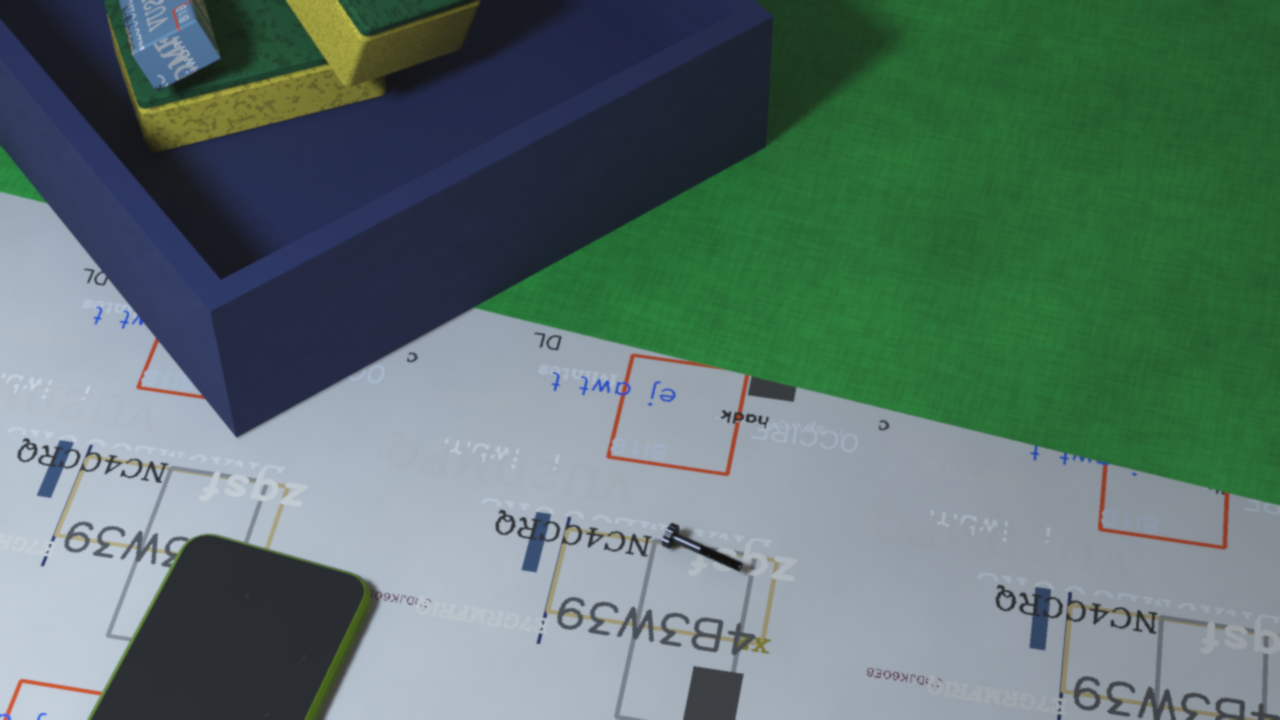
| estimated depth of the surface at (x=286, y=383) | 948 mm |
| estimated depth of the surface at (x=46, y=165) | 996 mm |
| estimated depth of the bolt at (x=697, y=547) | 912 mm |
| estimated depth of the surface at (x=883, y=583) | 909 mm |
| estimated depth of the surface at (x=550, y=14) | 1096 mm |
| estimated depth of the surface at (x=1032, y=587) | 908 mm |
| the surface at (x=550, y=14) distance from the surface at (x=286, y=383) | 240 mm |
